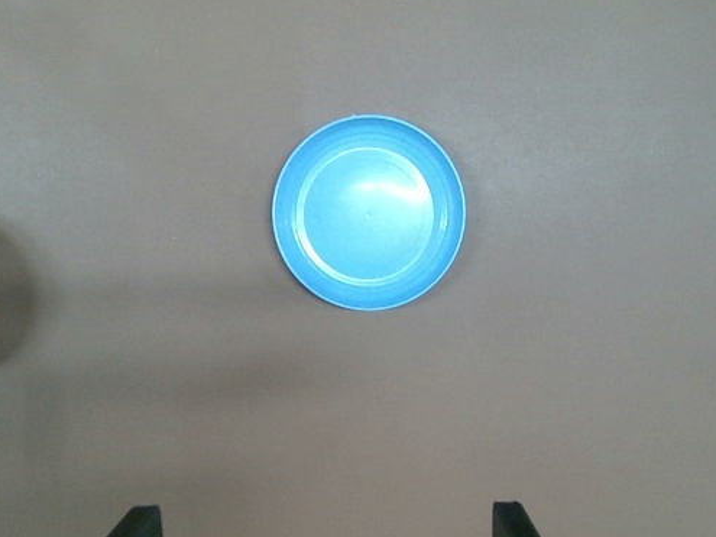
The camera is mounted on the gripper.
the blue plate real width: 197 mm
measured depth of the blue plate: 582 mm
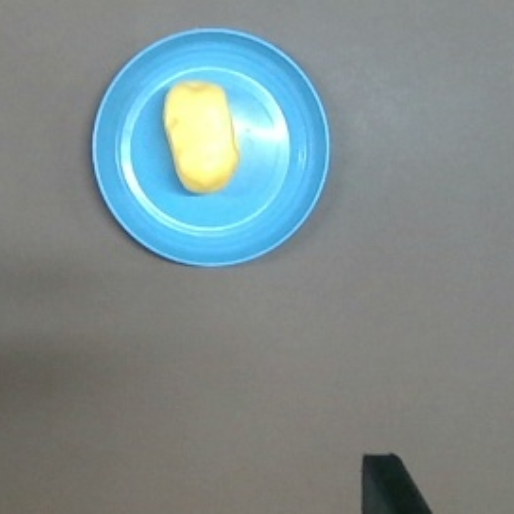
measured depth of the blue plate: 625 mm
